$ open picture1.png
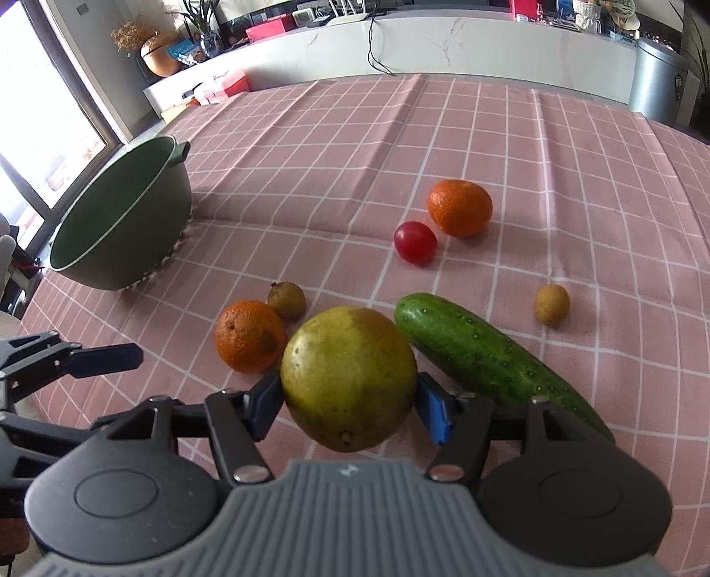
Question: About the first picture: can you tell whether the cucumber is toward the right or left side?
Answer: right

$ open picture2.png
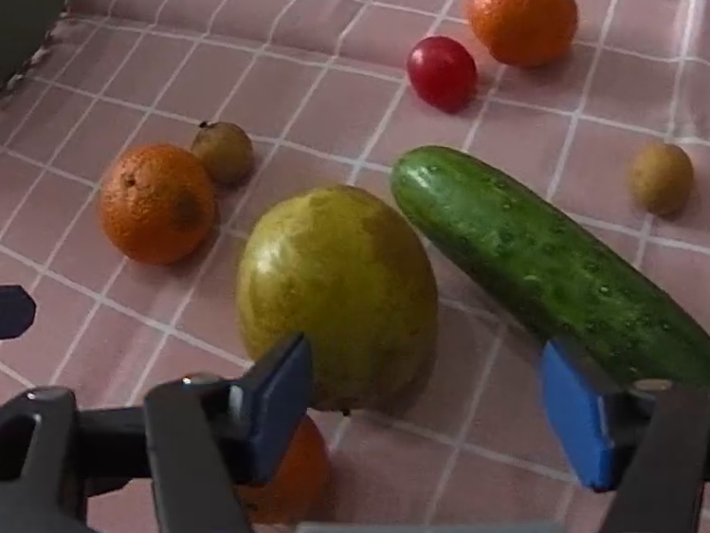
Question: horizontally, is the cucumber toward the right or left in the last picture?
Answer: right

